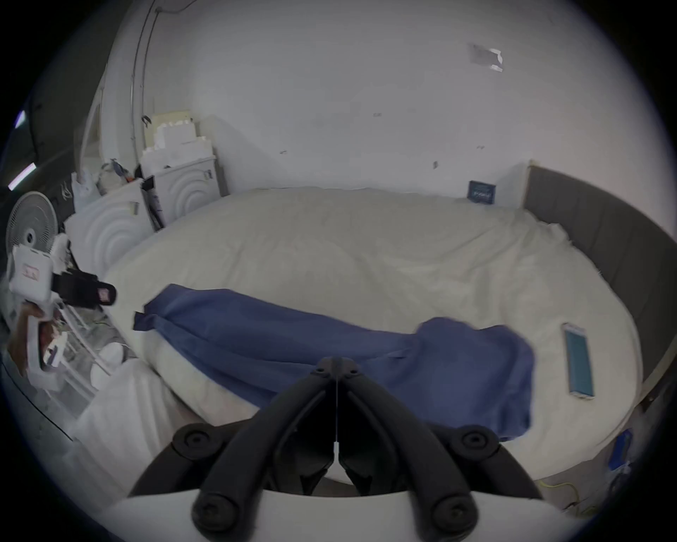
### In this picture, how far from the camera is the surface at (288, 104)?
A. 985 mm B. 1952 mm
A

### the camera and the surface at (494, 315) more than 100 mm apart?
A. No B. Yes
B

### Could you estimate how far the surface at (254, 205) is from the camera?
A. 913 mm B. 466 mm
A

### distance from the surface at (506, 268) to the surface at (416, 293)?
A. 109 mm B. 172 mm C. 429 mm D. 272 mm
D

